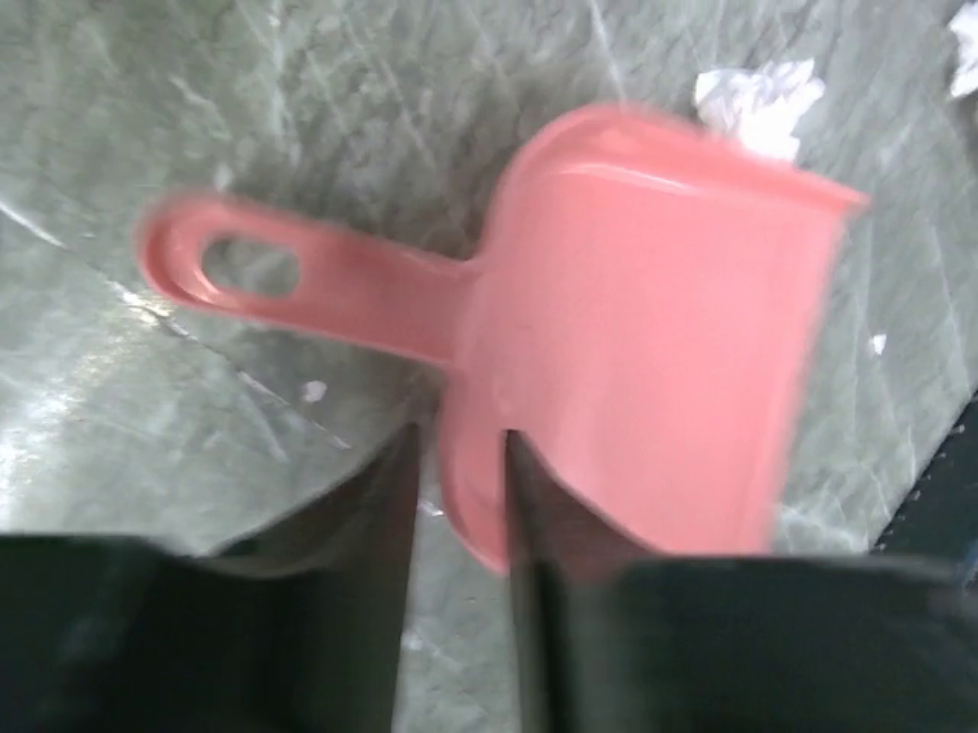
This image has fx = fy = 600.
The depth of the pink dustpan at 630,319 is 21.2 centimetres.
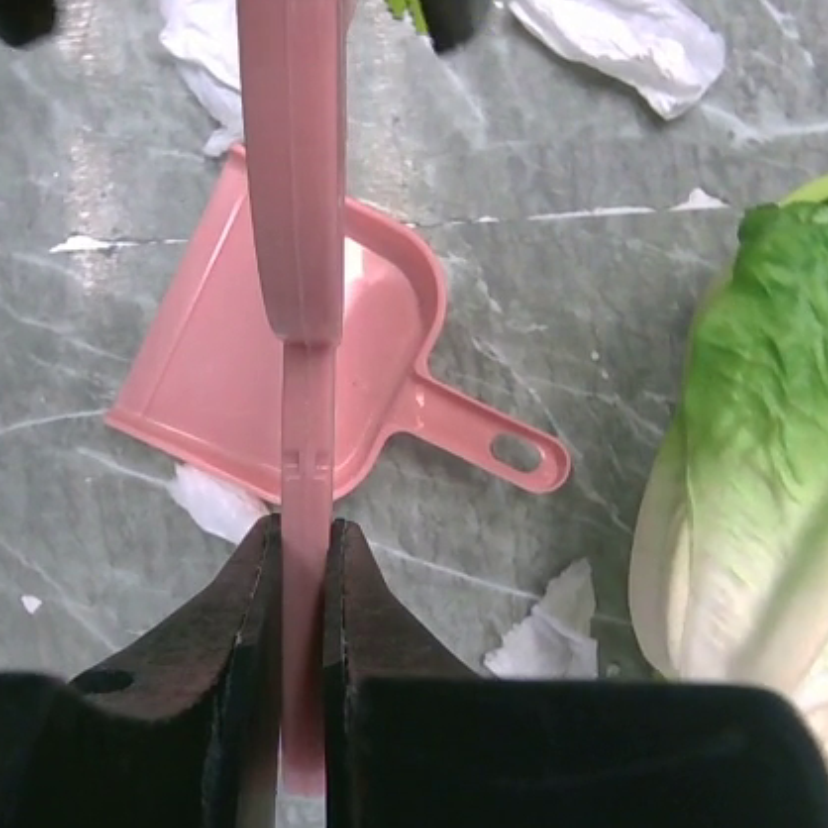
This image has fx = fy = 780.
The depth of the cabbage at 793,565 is 23.9 centimetres.
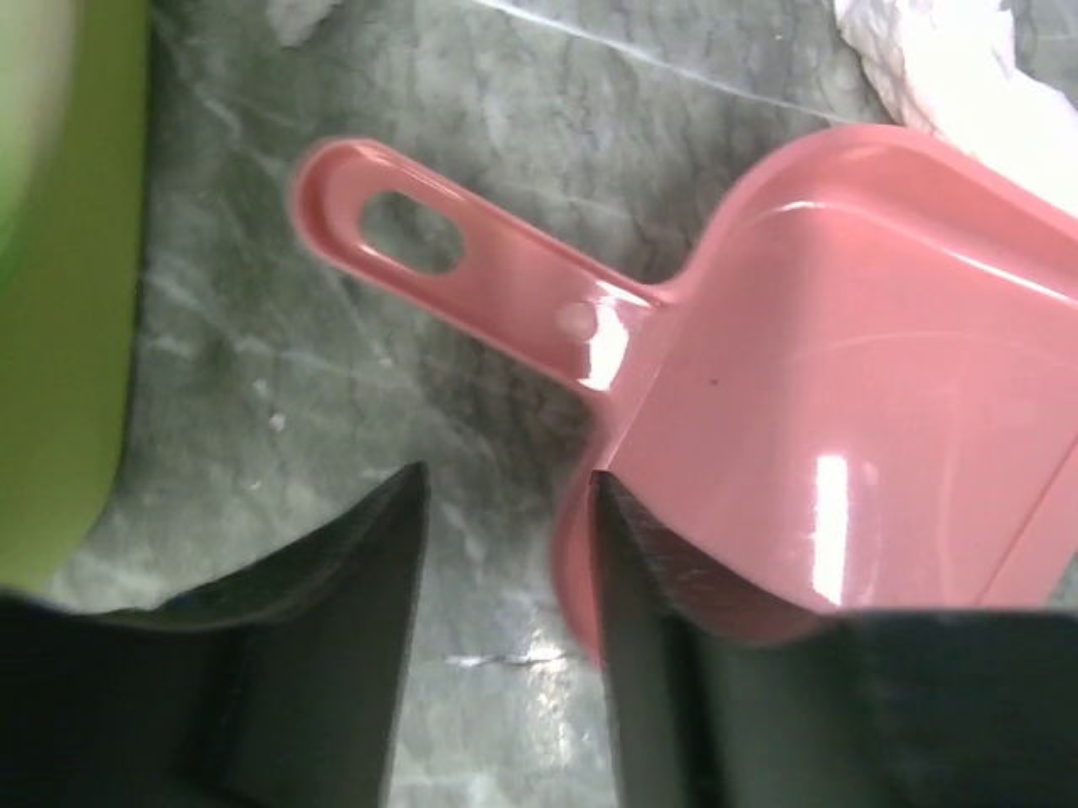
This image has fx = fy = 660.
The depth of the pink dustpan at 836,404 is 16.7 centimetres.
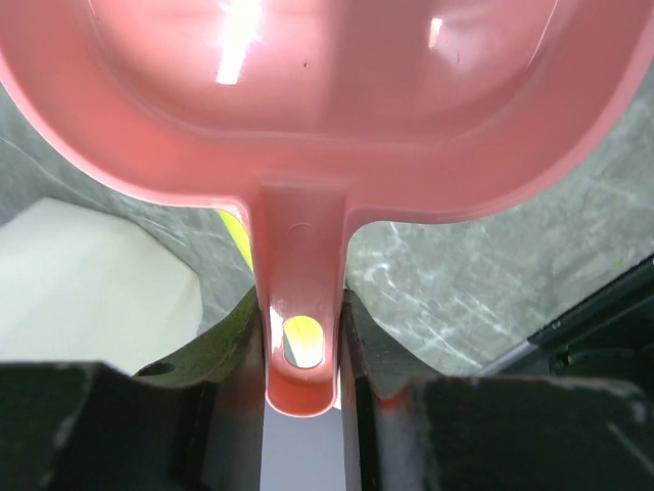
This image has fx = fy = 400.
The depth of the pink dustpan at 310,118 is 12.2 centimetres.
